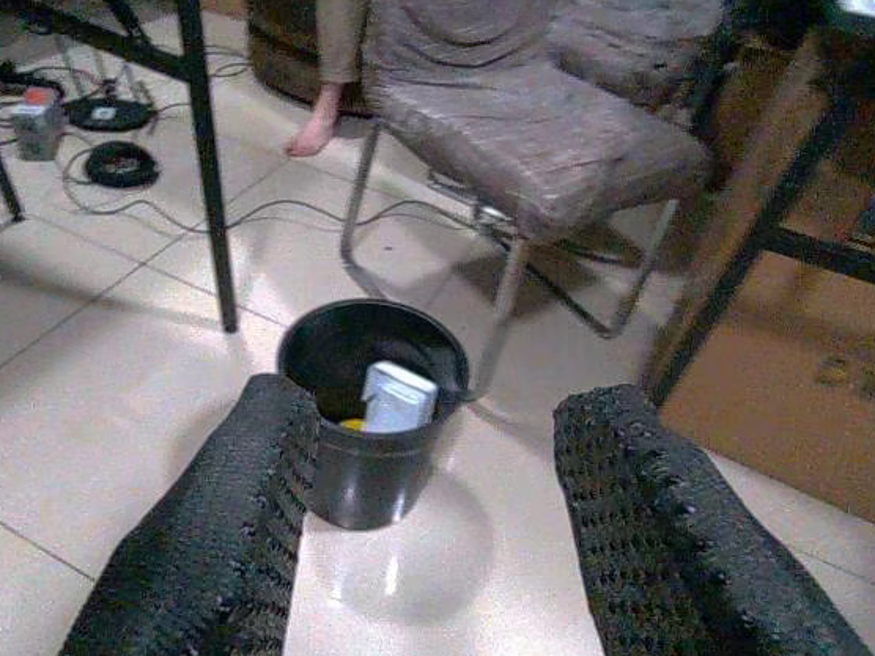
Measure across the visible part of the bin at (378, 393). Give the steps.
Real size: about 31.8 cm
Edge pixels: (358, 299), (405, 514)
Size in the image = sqrt((405 - 358)^2 + (514 - 299)^2) = 220 px
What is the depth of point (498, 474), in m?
1.03
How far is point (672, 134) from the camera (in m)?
1.02
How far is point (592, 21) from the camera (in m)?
1.42
